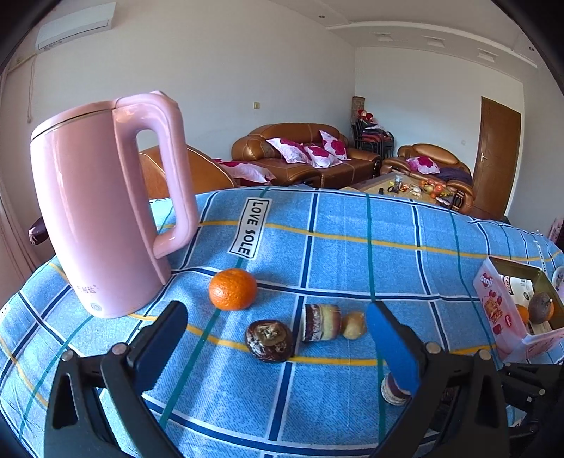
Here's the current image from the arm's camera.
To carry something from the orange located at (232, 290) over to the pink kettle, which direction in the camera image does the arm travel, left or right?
Left
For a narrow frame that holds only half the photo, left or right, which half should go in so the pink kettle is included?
Left
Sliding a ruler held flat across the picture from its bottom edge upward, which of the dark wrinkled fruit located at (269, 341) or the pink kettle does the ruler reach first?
The dark wrinkled fruit
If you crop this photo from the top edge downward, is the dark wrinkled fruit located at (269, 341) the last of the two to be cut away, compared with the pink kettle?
Yes
